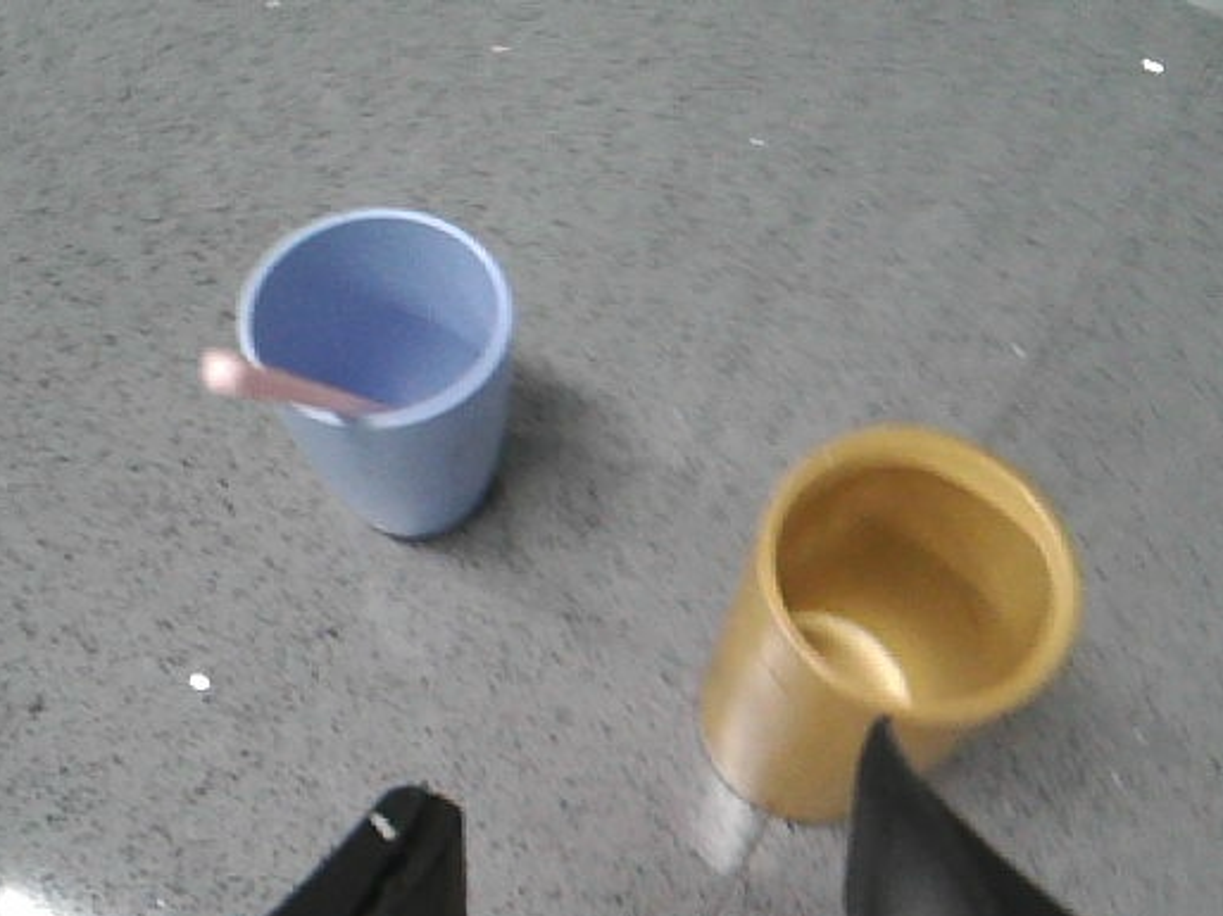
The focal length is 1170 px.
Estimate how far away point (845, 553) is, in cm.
36.4
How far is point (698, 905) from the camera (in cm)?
38.5
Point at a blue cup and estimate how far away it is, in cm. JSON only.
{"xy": [379, 303], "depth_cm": 38.8}
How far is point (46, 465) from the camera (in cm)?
43.8
